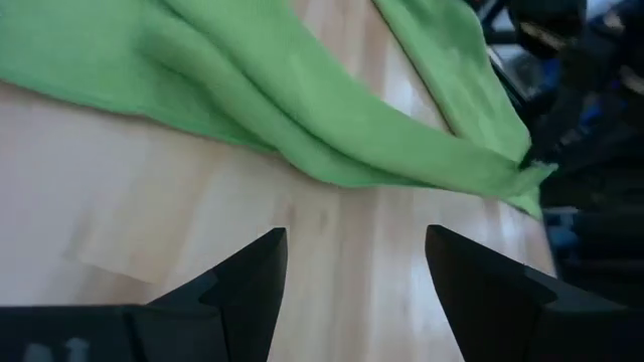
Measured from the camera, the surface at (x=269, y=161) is 0.214 meters away.
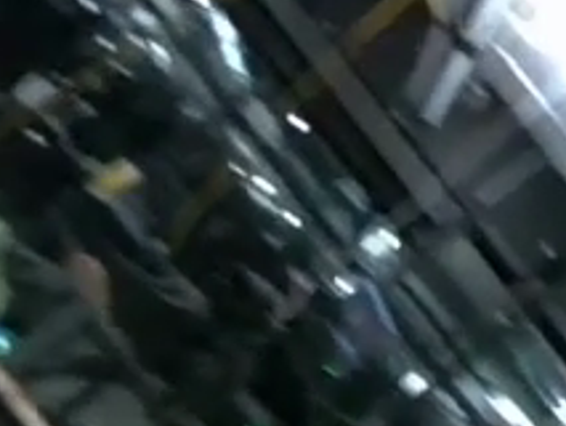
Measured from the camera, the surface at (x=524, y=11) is 3.775 meters away.
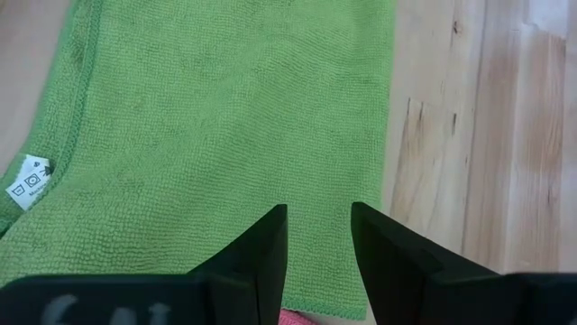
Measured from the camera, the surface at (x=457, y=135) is 0.206 meters away.
